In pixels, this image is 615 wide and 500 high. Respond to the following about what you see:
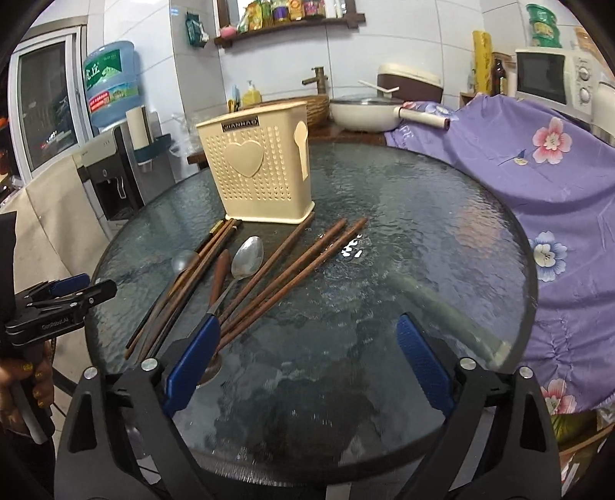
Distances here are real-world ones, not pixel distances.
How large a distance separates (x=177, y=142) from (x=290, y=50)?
28.78 inches

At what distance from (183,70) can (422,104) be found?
98.8 centimetres

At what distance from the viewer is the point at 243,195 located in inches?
12.59

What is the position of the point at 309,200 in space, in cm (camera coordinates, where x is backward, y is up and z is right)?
(-34.2, 7.0, 0.4)

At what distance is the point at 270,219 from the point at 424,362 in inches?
11.17

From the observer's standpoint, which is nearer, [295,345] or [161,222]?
[295,345]

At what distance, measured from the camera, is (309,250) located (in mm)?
264

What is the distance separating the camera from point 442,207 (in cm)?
32.1

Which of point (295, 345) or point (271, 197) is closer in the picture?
point (295, 345)

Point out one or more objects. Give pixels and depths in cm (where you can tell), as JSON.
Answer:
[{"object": "cream perforated utensil holder", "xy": [259, 173], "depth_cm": 28.8}, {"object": "microwave", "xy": [553, 77]}, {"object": "purple flowered cloth", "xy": [538, 173]}, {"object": "round glass table", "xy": [403, 238]}, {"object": "wooden-handled knife", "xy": [220, 273], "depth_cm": 24.0}, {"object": "white pan", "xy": [365, 111], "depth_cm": 67.7}]

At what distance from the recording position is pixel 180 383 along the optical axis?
2.55 inches

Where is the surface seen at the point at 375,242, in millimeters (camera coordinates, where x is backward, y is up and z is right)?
(-273, 7, 81)

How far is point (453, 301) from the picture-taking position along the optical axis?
0.622ft

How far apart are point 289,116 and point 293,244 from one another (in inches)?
5.94

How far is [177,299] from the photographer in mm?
223

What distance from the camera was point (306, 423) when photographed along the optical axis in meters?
0.128

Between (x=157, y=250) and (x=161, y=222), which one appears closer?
(x=157, y=250)

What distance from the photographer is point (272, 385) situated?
0.153m
